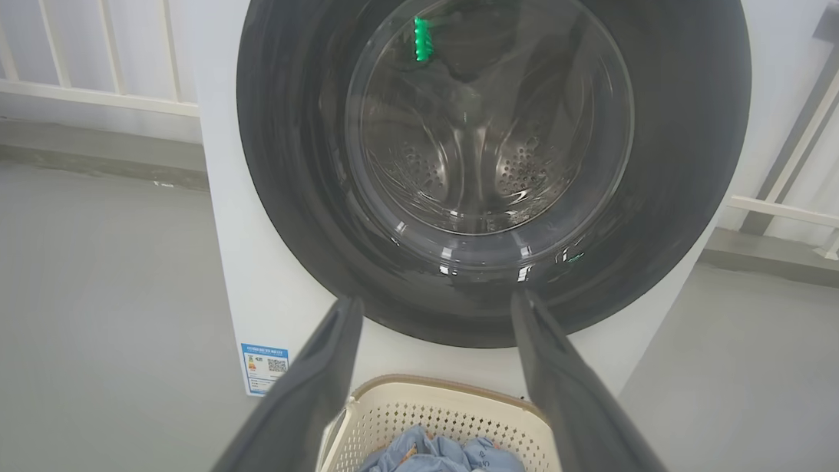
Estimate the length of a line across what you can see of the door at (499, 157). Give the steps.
Actual span ≈ 46.4 cm
Edges: (246, 157), (738, 157)
Apparent span = 738 − 246 = 492 px
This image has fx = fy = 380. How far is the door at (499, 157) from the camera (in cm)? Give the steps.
Depth = focal length × actual span ÷ apparent span = 380 × 46.4 ÷ 492 = 35.8 cm
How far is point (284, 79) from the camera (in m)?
0.339
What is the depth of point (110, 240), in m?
0.918
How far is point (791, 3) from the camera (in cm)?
32.4
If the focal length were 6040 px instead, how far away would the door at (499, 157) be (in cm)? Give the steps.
Depth = focal length × actual span ÷ apparent span = 6040 × 46.4 ÷ 492 = 569.6 cm
